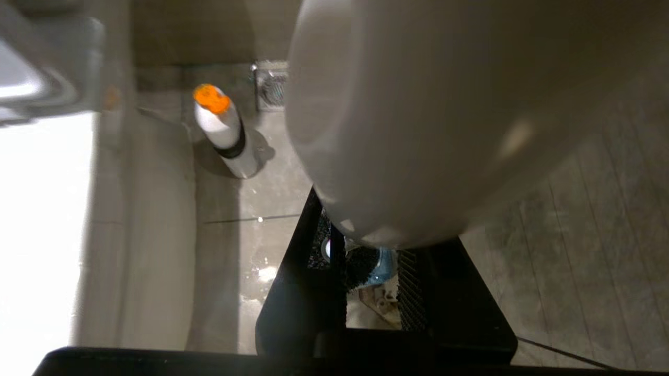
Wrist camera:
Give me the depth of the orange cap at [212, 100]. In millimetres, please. Maybe 471 millimetres.
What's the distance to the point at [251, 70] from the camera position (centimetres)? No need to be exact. 80 centimetres or so.
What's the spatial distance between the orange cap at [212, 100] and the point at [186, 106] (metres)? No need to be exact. roughly 0.33 metres
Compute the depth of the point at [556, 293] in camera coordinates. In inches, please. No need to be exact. That's 26 inches.
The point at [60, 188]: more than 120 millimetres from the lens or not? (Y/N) Y
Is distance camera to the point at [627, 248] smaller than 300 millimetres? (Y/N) N
